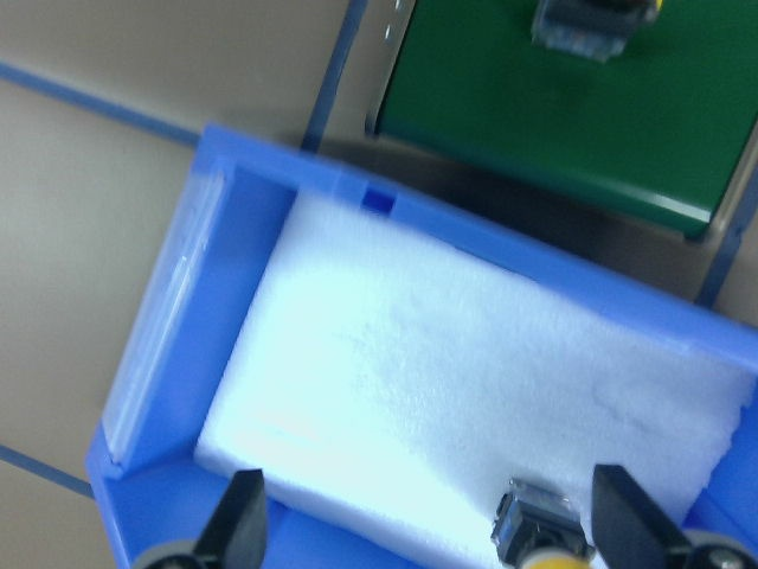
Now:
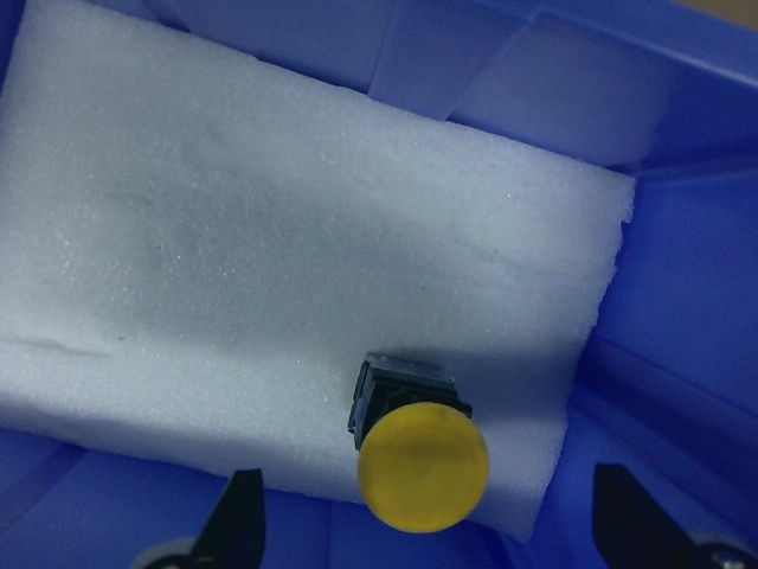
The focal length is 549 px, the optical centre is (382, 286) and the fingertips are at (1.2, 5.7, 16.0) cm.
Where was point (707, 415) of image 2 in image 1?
out of view
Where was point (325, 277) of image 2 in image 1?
[485, 416]
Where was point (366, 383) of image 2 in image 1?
[512, 509]
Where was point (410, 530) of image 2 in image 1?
out of view
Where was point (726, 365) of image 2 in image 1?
out of view
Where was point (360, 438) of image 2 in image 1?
[506, 554]
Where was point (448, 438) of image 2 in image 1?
out of view
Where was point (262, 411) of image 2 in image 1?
[424, 506]
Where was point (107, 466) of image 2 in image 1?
[303, 523]
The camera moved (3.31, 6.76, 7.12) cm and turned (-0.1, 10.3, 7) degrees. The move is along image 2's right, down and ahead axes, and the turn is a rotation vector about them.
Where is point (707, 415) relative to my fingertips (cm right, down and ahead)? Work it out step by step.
Match in image 1: out of view, so can't triangulate
Depth by eye ≈ 16.8 cm
Right of the camera = (x − centre x) × depth / focal length = (707 − 382) × 16.8 / 549 = 9.9 cm
Down from the camera = (y − centre y) × depth / focal length = (415 − 286) × 16.8 / 549 = 3.9 cm
From the fingertips = (right, down, depth) − fingertips = (9.9, 3.9, 16.8) − (1.2, 5.7, 16.0) = (8.7, -1.8, 0.8) cm
Would the fingertips close on that exact spot? no
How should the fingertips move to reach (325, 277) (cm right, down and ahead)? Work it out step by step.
Match in image 1: (485, 416)
Lens distortion: small
Corrected for the turn = (485, 416) rotated by (0.1, -10.3, -7) degrees = (400, 405)
Parallax in y = 405 − 277 = 128 px
Pixels from centre = 405 − 286 = 119 px
Depth = (focal length × move down − pixels from centre × move ahead) / parallax = (549 × 6.76 − 119 × 7.12) / 128 = (3711.24 − 847.28) / 128 = 2863.96 / 128 = 22.4 cm
Right of the camera = (x − centre x) × depth / focal length = (325 − 382) × 22.4 / 549 = -2.3 cm
Down from the camera = (y − centre y) × depth / focal length = (277 − 286) × 22.4 / 549 = -0.4 cm
From the fingertips = (right, down, depth) − fingertips = (-2.3, -0.4, 22.4) − (1.2, 5.7, 16.0) = (-3.5, -6.1, 6.4) cm
Would the fingertips close on that exact spot? no
